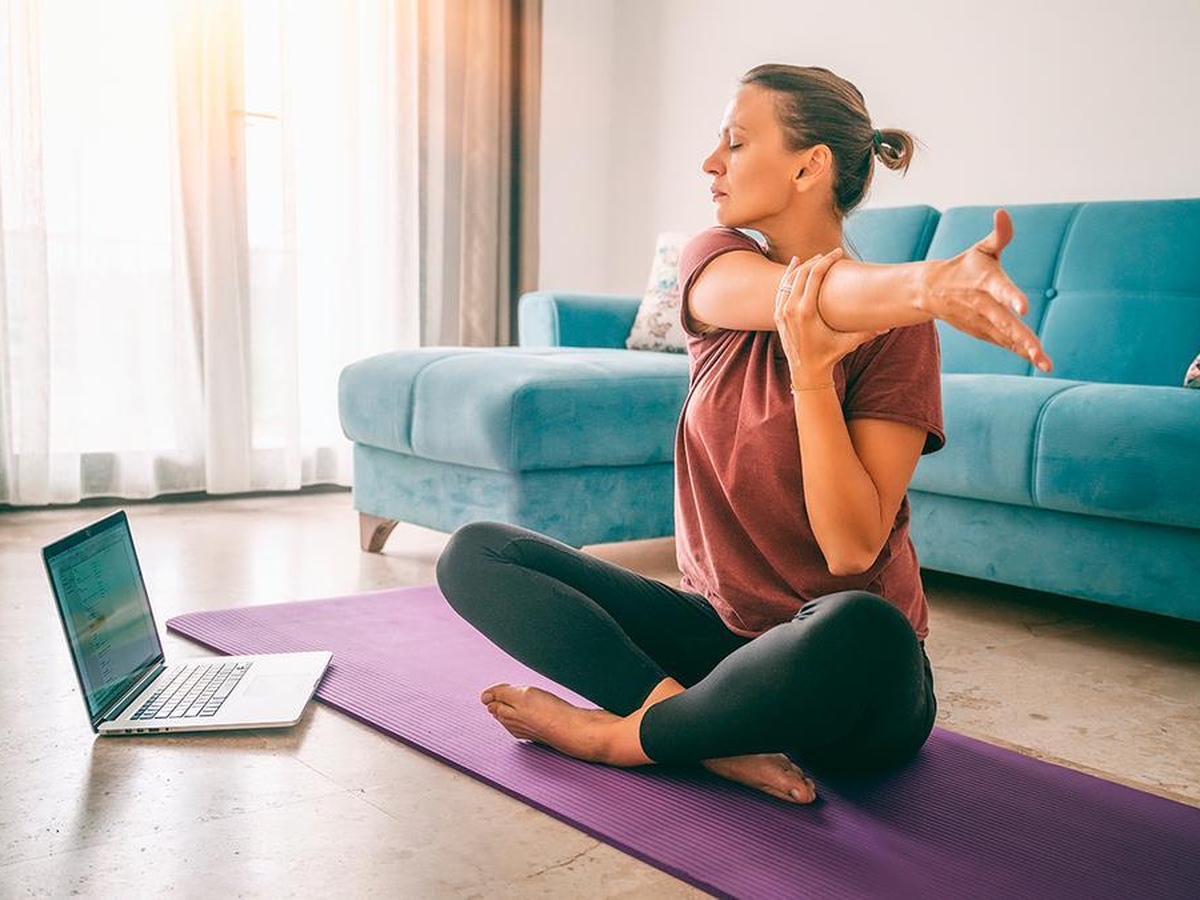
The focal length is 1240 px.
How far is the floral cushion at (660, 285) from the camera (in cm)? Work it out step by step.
Edge pixels: (662, 233), (660, 352)
Physical size ~ 33.6 cm
Apparent size = sqrt((662 - 660)**2 + (352 - 233)**2) = 119 px
Depth = focal length * physical size / apparent size = 1240 * 33.6 / 119 = 350.1 cm
